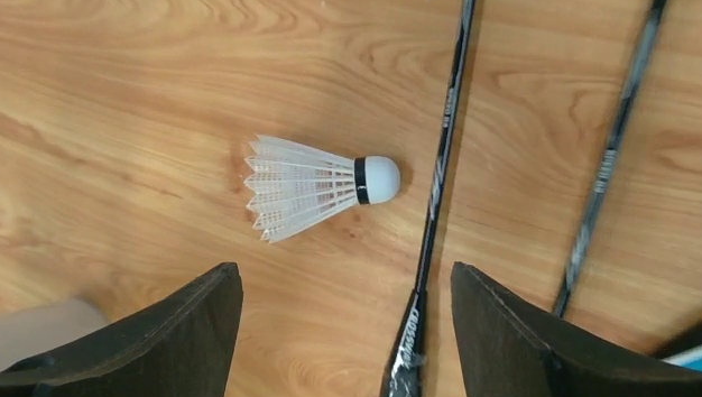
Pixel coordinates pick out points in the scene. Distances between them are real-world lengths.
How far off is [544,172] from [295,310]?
0.568ft

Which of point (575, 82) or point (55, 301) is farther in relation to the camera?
point (55, 301)

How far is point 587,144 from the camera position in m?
0.236

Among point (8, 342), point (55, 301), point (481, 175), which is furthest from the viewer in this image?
point (55, 301)

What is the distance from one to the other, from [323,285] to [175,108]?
0.537 feet

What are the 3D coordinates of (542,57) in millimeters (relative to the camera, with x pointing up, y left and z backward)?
(70, -95, -242)

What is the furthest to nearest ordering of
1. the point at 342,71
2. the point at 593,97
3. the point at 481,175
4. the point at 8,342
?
the point at 8,342
the point at 342,71
the point at 481,175
the point at 593,97

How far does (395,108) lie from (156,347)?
215 millimetres

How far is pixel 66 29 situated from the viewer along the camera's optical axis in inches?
14.93

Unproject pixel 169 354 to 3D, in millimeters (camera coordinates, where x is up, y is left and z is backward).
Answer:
(-30, 34, -89)

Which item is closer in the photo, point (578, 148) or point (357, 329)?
point (578, 148)

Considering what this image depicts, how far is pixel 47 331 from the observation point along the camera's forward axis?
13.75 inches

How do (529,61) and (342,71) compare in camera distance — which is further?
(342,71)

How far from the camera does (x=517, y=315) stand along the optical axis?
0.098m

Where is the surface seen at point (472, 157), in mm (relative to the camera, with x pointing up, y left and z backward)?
(22, -65, -259)

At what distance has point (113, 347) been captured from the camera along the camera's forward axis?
8.2cm

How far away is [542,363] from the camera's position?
0.252 ft

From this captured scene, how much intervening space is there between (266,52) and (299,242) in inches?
4.81

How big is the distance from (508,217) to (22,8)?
0.418 metres

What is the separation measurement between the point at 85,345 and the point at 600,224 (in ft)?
0.750

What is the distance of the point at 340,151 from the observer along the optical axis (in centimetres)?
29.0

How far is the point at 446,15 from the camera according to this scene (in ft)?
0.851

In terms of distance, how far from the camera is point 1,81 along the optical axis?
418mm
